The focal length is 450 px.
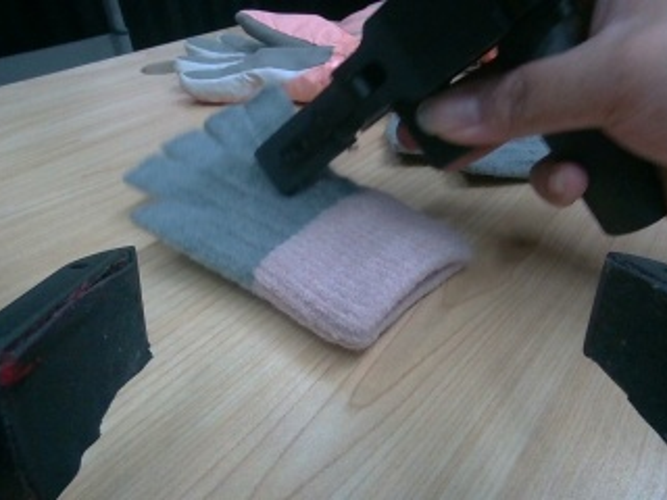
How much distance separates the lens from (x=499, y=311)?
178mm

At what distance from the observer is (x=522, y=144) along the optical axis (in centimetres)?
26.8

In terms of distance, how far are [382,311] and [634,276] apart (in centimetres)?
8.9

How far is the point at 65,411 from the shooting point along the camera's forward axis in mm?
66

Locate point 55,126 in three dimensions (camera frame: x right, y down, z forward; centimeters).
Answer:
(-21.5, -9.6, 34.3)

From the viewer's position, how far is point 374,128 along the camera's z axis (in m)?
0.32

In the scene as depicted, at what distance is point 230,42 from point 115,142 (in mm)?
158

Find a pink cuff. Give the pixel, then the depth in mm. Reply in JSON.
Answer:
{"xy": [299, 244], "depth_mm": 184}

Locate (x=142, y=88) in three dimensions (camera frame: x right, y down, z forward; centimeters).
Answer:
(-17.3, -14.7, 40.5)

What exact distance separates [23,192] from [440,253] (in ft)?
0.79

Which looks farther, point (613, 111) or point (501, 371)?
point (501, 371)

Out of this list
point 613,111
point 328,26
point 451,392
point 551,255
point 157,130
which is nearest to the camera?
point 613,111

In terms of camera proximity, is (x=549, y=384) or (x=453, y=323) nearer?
(x=549, y=384)

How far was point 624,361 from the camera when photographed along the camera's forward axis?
81 millimetres

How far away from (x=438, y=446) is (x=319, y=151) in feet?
0.38

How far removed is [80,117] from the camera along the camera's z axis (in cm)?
35.5

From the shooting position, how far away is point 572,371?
6.07 inches

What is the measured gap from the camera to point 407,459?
13.2 cm
